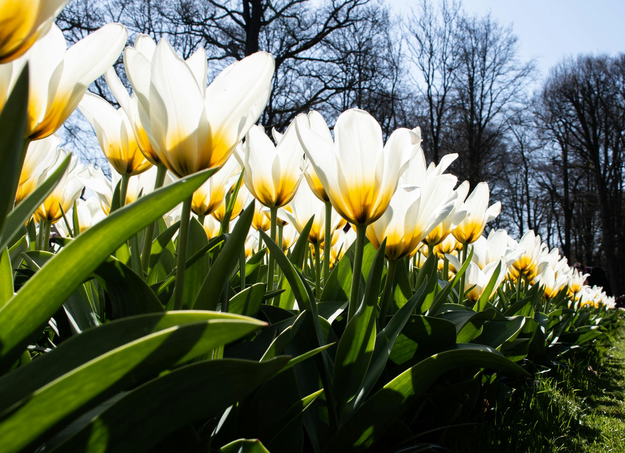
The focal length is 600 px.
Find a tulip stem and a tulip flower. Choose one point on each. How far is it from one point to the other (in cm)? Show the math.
Tulip stem: at (181, 254), depth ≈ 37.1 cm
Tulip flower: at (197, 114), depth ≈ 38.3 cm
Offset in the image plane ≈ 9.0 cm
Depth offset = 38.3 − 37.1 = 1.2 cm
Distance = √(offset in the image plane² + depth offset²) = √(9.0² + 1.2²) = 9.1 cm
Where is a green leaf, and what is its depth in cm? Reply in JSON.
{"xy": [409, 395], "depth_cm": 42.5}
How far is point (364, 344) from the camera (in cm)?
44.5
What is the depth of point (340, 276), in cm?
60.9
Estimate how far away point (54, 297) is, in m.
0.297
